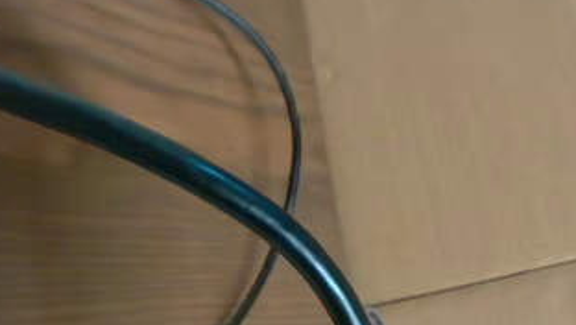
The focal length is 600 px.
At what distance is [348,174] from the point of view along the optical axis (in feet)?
1.256

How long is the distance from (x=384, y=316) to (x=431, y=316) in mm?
30

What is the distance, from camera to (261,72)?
1.181 ft

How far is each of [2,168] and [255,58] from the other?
0.173m

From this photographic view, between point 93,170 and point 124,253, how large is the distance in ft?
0.115

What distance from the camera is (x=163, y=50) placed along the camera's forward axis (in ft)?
0.988

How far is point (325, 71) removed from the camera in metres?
0.406

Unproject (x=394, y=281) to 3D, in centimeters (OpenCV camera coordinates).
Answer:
(6.4, 7.1, 35.0)

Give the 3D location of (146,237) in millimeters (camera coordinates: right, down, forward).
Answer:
(-58, 31, 258)

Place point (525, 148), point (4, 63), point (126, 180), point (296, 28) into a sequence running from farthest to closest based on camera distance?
point (296, 28) > point (525, 148) > point (126, 180) > point (4, 63)

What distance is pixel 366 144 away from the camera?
37.7cm

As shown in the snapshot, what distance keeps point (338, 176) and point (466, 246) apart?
0.318ft

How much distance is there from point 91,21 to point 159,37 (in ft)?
0.121

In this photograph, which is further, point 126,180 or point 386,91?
point 386,91

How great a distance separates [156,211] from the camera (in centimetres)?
26.6

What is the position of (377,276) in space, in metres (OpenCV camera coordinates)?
(0.055, 0.069, 0.358)

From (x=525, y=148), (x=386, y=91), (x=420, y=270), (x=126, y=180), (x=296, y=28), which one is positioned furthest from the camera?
(x=296, y=28)

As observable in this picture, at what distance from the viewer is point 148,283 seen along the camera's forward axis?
0.824 ft

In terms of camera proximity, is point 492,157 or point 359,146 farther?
point 359,146

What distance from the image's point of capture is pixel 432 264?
0.337 metres

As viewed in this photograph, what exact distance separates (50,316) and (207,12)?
0.611 feet

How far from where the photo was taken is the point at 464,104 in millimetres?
342

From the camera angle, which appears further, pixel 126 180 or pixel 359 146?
pixel 359 146
